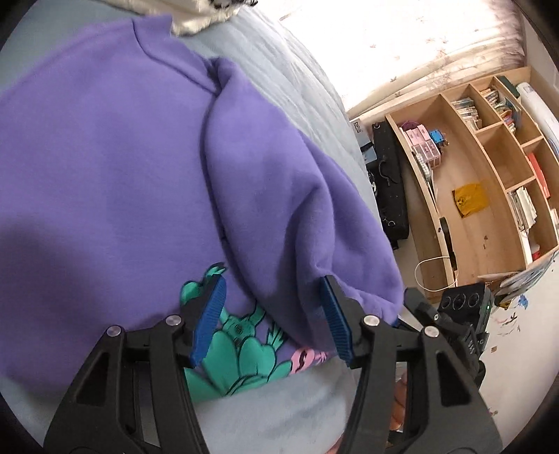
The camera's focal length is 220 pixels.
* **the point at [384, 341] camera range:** 0.2 feet
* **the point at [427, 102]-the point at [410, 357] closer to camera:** the point at [410, 357]
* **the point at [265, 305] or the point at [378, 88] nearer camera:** the point at [265, 305]
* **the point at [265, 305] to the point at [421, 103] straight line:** 6.2 feet
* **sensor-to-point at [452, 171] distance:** 4.0 feet
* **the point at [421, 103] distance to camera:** 4.0 feet
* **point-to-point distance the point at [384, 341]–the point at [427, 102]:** 6.3 feet
